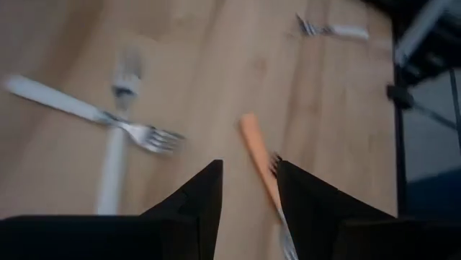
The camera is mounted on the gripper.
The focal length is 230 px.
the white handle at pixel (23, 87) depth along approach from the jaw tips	4.5 inches
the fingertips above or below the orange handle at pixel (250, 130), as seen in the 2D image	below
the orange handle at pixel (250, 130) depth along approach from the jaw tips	6.4 inches
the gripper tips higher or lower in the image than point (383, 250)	higher
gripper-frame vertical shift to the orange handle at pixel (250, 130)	1.4 inches down
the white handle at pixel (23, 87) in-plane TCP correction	7.9 inches to the left; 0.9 inches up
